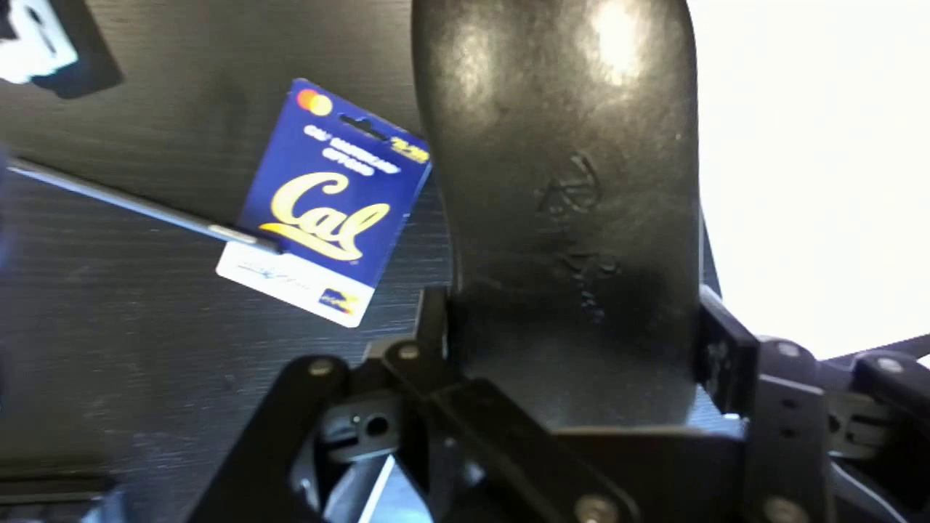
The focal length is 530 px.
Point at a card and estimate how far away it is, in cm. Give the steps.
Position in the image: (344, 171)
Edges: (288, 302), (367, 112)
Apparent span = √((367 − 288)² + (302 − 112)²) = 206 px
Real span ≈ 13.4 cm
Depth = focal length × real span / apparent span = 530 × 13.4 / 206 = 34.5 cm
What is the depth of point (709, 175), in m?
0.368
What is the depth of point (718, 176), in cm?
36.9
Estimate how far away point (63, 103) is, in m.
0.302
